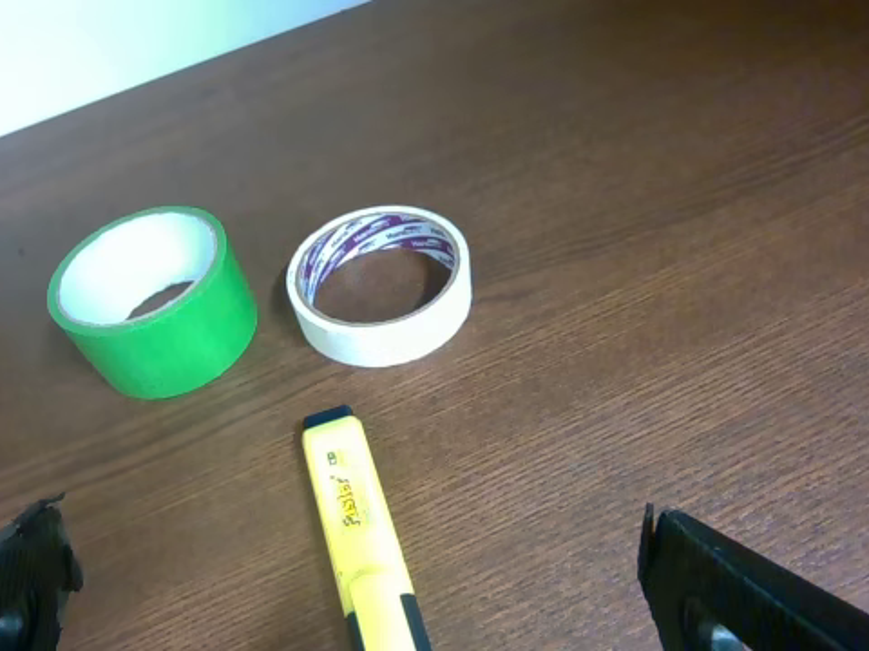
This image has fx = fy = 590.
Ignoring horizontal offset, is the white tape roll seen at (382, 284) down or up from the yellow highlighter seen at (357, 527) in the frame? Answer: up
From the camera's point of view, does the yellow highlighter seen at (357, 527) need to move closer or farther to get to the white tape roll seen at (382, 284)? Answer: farther
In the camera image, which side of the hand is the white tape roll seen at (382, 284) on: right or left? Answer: right
